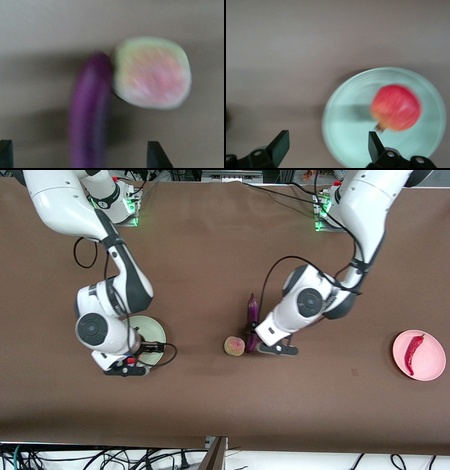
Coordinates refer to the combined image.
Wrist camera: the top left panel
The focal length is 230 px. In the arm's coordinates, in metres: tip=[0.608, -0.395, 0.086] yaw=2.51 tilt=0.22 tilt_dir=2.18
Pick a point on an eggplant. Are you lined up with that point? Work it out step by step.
Eggplant: at (88, 122)
Spot straight below the gripper: (71, 112)
Gap right in the image ~ 0.016 m
Gap up in the image ~ -0.006 m
Image right, in the arm's axes = (cos(yaw), sin(yaw)) = (cos(2.51), sin(2.51)) = (-0.807, 0.590)
Image up, in the arm's axes = (-sin(yaw), cos(yaw)) = (-0.590, -0.807)
Move = gap right * image right + gap up * image up = 0.016 * (-0.807, 0.590) + (-0.006) * (-0.590, -0.807) = (-0.009, 0.014) m
New position = tip + move = (0.608, -0.395) + (-0.009, 0.014) = (0.599, -0.381) m
Distance to move = sqrt((-0.009)**2 + 0.014**2) = 0.017 m
Lined up (within 0.02 m)? 0.017 < 0.02, so yes
